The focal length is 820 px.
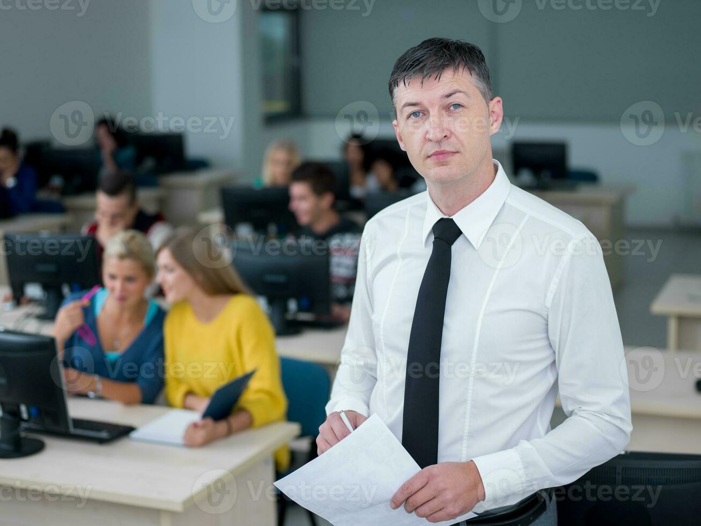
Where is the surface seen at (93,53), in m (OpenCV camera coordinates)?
(-2.57, -2.09, 8.23)

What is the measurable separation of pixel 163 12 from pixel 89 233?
4.79m

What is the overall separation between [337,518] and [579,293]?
579mm

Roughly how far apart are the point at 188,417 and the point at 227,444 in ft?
0.83

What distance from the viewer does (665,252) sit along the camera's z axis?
8438mm

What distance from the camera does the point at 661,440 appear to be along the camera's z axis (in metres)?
2.83

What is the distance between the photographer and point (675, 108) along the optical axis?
29.8 ft

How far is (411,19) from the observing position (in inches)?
388

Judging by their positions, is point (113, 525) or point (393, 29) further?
point (393, 29)

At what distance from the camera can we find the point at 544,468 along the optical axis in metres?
1.31

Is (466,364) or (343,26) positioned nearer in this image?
(466,364)

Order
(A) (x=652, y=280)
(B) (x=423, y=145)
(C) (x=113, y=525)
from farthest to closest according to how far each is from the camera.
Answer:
(A) (x=652, y=280) > (C) (x=113, y=525) > (B) (x=423, y=145)

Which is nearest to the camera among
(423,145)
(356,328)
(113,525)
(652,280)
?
(423,145)

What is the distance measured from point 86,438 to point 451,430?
1475mm

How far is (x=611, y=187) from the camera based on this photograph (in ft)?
23.6

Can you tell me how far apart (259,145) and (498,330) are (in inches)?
317

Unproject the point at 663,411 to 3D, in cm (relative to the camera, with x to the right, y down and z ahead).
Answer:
(103, 49, 270)

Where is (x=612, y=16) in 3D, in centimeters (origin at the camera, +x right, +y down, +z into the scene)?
(290, -272, 911)

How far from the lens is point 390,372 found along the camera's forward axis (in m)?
1.51

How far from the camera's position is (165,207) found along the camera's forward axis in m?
8.12

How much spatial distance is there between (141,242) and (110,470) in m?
1.10

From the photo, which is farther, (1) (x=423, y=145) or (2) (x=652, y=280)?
(2) (x=652, y=280)

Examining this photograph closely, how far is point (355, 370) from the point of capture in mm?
1620
